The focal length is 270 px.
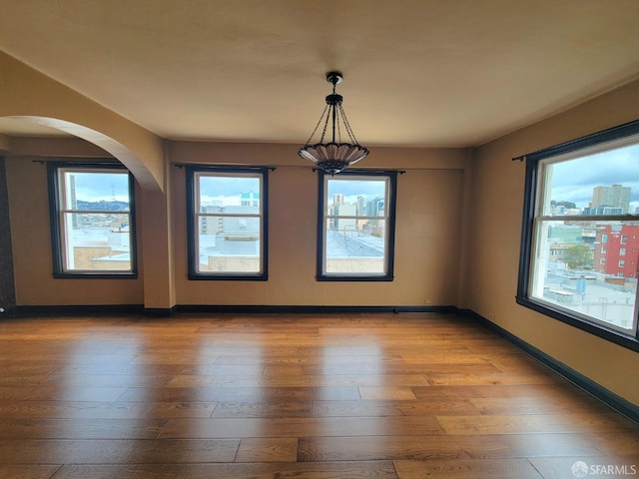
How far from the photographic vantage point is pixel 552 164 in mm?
2904

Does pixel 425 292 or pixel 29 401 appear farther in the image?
pixel 425 292

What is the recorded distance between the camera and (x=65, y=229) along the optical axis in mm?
4059

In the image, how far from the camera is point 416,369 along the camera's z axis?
107 inches

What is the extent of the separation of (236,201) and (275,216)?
648mm

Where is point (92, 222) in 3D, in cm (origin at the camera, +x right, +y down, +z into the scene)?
(-342, -26, 411)

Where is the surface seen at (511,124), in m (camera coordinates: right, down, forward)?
(2.16, -1.30, 3.07)

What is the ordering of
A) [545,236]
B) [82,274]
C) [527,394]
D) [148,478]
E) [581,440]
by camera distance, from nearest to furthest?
[148,478] < [581,440] < [527,394] < [545,236] < [82,274]

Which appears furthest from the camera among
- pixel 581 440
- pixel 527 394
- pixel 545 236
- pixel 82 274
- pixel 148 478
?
pixel 82 274

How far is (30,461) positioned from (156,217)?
2.91 metres

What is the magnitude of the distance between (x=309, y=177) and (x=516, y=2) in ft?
9.90

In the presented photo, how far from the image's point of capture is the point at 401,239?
4.26 m

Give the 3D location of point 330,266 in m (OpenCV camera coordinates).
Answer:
(0.18, 0.44, 4.33)

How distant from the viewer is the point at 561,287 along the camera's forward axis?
279cm

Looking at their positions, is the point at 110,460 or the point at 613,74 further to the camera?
the point at 613,74

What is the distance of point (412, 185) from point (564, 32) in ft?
8.83

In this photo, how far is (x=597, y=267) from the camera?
2.42 meters

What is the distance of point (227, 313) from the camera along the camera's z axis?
419 cm

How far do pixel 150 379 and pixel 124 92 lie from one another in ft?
8.38

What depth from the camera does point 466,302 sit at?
4.28 metres

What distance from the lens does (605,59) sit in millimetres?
1804

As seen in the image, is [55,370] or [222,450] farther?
[55,370]

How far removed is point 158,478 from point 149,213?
10.9 ft
